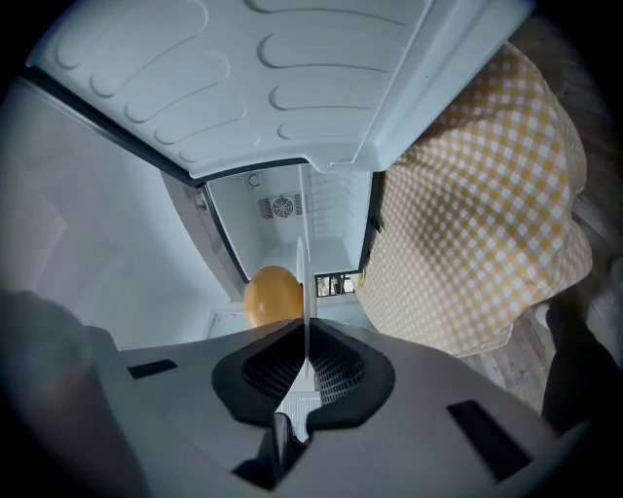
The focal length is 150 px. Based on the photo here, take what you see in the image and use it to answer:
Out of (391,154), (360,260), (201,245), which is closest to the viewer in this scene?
(391,154)

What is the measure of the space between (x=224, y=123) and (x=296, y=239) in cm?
55.4

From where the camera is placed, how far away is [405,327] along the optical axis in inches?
12.31

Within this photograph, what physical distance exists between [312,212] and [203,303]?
2259 millimetres

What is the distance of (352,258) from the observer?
1.771 feet

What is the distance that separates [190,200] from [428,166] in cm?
180.1

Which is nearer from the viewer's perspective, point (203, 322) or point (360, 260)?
point (360, 260)

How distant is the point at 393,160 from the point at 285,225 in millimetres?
500

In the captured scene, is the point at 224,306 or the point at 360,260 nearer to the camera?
the point at 360,260

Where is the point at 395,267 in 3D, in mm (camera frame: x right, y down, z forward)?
(226, 56, 356)

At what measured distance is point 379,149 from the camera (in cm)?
21.3

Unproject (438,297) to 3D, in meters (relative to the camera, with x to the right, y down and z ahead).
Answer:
(0.233, 0.091, 0.210)

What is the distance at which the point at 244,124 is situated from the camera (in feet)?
0.51

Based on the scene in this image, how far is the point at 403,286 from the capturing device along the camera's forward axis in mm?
324

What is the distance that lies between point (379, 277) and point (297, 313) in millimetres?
407

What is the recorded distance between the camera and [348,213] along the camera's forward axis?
0.55m

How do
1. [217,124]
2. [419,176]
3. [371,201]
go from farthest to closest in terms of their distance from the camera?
[371,201]
[419,176]
[217,124]

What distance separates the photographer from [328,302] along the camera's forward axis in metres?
1.76

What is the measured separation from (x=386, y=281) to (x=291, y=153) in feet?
1.36

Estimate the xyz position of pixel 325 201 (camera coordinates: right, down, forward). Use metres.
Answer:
(0.061, -0.183, 0.578)

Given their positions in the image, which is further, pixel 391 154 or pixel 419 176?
pixel 419 176

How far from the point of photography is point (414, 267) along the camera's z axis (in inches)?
11.04

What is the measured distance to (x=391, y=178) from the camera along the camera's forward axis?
31.6 cm
